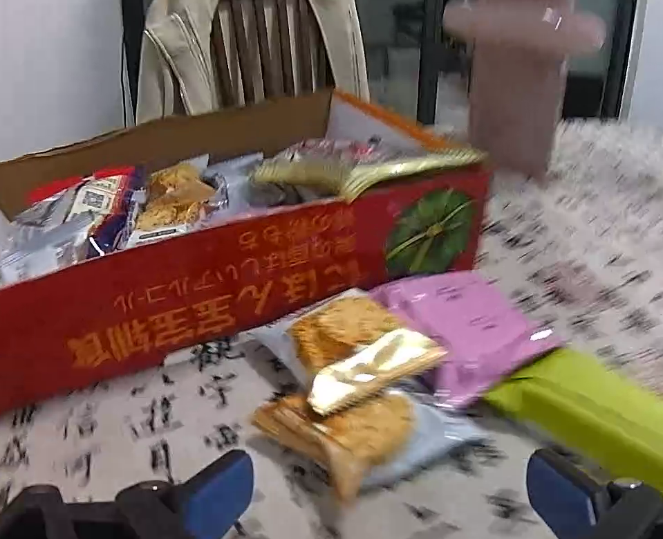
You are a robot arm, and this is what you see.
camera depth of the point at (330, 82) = 119 cm
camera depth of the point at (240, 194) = 38 cm
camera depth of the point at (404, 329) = 22 cm
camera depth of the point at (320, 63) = 115 cm
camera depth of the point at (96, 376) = 23 cm
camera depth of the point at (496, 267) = 31 cm
